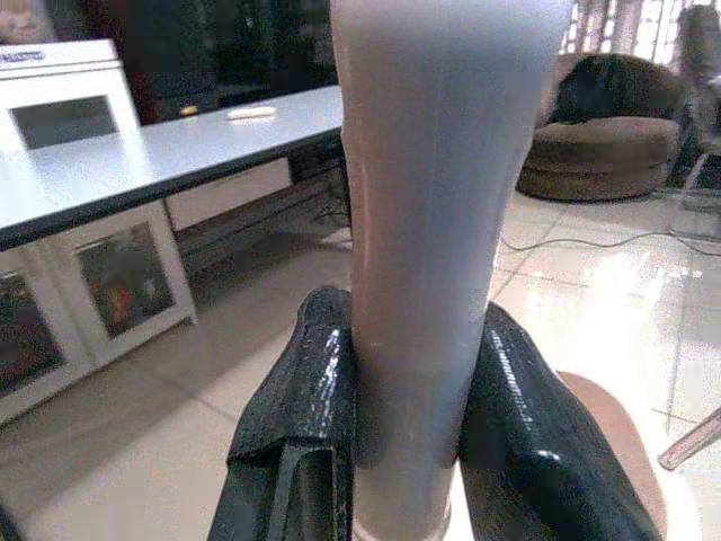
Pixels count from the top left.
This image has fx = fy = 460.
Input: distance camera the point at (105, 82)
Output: approx. 47 in
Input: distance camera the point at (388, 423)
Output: approx. 3 in
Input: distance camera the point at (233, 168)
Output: approx. 29 in
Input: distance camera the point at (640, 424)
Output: approx. 14 in
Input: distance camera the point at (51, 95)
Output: approx. 43 in
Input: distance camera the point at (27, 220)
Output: approx. 21 in
